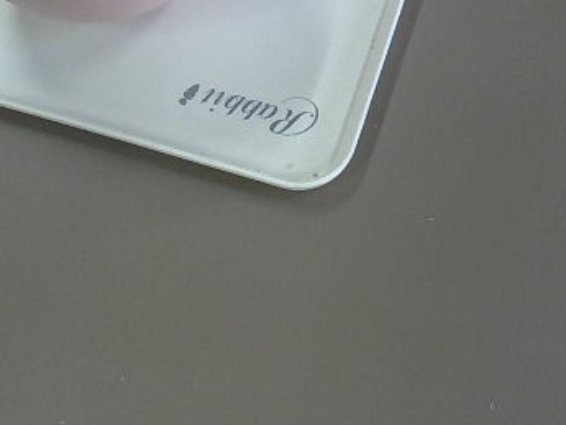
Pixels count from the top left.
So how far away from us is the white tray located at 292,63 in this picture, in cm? The range from the camera to the white tray located at 292,63 is 48.9 centimetres.
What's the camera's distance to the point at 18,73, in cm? The distance between the lens and the point at 18,73 is 50.0 centimetres.
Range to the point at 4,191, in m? From the viewpoint of this photo, the point at 4,191 is 0.479 metres away.
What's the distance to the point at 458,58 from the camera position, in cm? In this image, the depth of the point at 458,58 is roughly 48.6 centimetres.
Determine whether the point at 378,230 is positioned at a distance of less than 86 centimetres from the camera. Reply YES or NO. YES
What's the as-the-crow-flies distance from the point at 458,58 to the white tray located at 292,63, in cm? The direct distance between the point at 458,58 and the white tray located at 292,63 works out to 10.3 centimetres.
